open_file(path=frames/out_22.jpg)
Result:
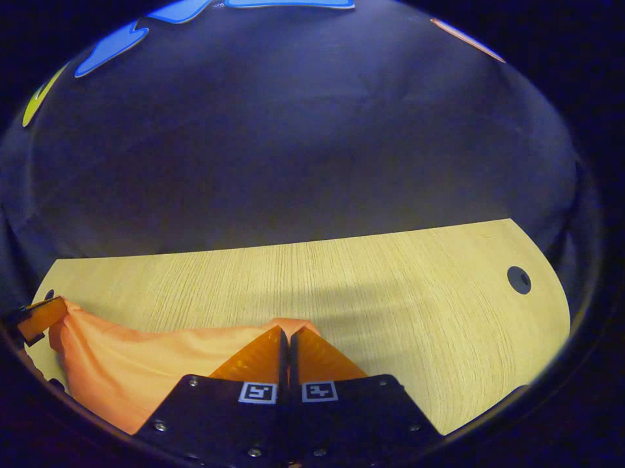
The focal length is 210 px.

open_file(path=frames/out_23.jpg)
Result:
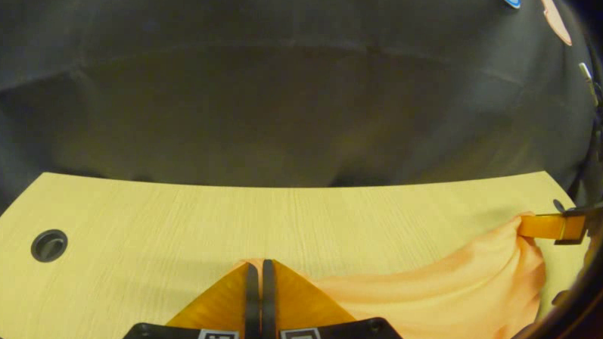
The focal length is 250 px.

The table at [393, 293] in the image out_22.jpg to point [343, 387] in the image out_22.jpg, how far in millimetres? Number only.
156
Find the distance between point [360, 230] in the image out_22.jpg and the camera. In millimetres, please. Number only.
274
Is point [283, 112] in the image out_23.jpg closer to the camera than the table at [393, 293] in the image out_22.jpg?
no
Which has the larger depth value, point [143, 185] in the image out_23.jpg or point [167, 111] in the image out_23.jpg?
point [143, 185] in the image out_23.jpg
